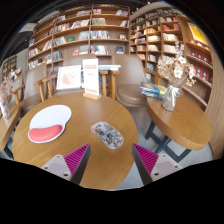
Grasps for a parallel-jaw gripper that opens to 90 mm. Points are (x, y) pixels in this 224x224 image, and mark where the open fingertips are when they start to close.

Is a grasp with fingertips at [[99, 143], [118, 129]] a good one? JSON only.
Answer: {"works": true}

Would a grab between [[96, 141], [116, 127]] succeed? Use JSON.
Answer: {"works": true}

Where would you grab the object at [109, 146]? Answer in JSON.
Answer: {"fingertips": [[95, 139], [116, 128]]}

